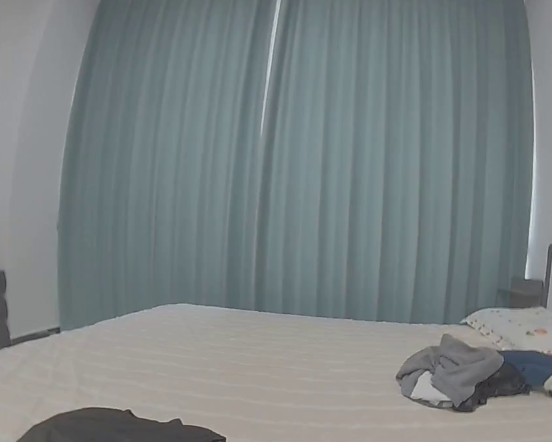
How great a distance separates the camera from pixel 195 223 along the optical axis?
2221 mm

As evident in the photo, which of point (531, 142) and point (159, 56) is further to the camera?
point (159, 56)

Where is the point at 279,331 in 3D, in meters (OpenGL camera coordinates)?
(0.006, -0.445, -1.336)

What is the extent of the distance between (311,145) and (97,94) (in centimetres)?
177.5

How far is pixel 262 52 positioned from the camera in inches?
87.16

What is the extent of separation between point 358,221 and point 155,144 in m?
1.482

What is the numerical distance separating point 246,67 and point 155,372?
200.0 centimetres

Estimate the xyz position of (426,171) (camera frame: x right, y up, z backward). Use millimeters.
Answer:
(869, 315, -1877)

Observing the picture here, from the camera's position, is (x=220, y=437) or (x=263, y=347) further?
(x=263, y=347)

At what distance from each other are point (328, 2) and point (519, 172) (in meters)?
1.683

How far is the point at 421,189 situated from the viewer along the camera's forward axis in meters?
1.875

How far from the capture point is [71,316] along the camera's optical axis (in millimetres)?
2437

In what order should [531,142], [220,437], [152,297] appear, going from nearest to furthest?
[220,437] < [531,142] < [152,297]

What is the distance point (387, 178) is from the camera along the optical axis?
6.341ft

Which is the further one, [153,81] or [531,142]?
[153,81]

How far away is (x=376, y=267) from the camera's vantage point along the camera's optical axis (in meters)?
1.898

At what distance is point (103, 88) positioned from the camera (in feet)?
8.362

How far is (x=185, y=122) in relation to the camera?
7.589 ft

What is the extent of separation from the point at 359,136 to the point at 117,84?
1.867 meters

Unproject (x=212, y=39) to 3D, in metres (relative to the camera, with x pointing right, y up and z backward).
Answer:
(-0.477, 1.281, -2.331)

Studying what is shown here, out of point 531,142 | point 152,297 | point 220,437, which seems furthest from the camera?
point 152,297

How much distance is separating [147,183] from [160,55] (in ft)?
3.150

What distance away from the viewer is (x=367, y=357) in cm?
97.0
